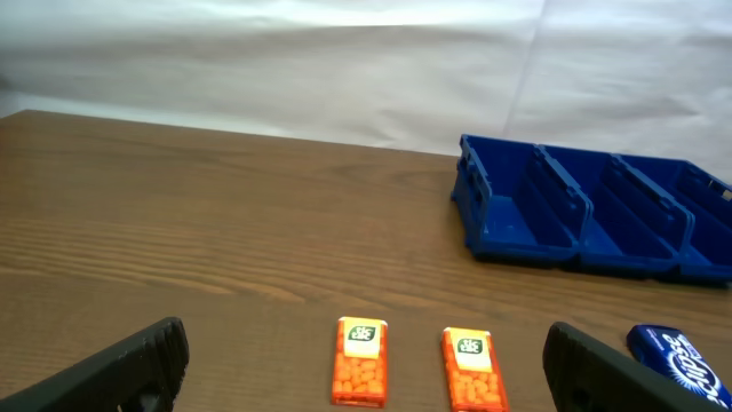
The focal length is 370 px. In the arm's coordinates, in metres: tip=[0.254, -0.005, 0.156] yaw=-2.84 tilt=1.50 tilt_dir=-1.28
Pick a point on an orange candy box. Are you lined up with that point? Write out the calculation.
Orange candy box: at (359, 371)
Going straight down, the gripper lands: below the image
Gap right in the image: about 0.012 m
Gap up in the image: about 0.100 m
Image right, in the arm's axes = (cos(yaw), sin(yaw)) = (cos(-2.84), sin(-2.84)) = (-0.955, -0.297)
Image up, in the arm's axes = (-sin(yaw), cos(yaw)) = (0.297, -0.955)
Move = gap right * image right + gap up * image up = 0.012 * (-0.955, -0.297) + 0.100 * (0.297, -0.955) = (0.018, -0.099) m
New position = tip + move = (0.254, -0.005) + (0.018, -0.099) = (0.272, -0.104) m
Distance to move = sqrt(0.018^2 + (-0.099)^2) = 0.101 m
Lined up (within 0.02 m)? 0.101 >= 0.02, so no
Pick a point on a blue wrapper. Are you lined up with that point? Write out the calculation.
Blue wrapper: at (659, 345)
Going straight down, the gripper lands: below the image
Gap right in the image: about 0.244 m
Gap up in the image: about 0.140 m
Image right, in the arm's axes = (cos(yaw), sin(yaw)) = (cos(-2.84), sin(-2.84)) = (-0.955, -0.297)
Image up, in the arm's axes = (-sin(yaw), cos(yaw)) = (0.297, -0.955)
Move = gap right * image right + gap up * image up = 0.244 * (-0.955, -0.297) + 0.140 * (0.297, -0.955) = (-0.191, -0.206) m
New position = tip + move = (0.254, -0.005) + (-0.191, -0.206) = (0.063, -0.211) m
Distance to move = sqrt((-0.191)^2 + (-0.206)^2) = 0.281 m
Lined up (within 0.02 m)? 0.281 >= 0.02, so no
